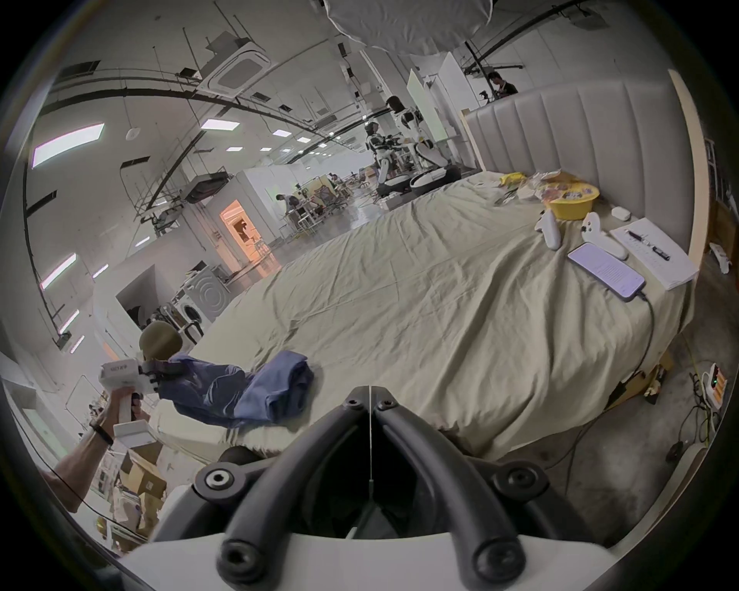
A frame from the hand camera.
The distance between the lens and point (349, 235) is 44 inches.
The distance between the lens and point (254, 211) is 256 inches.
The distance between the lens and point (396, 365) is 13 inches.
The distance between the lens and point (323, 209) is 244 inches.
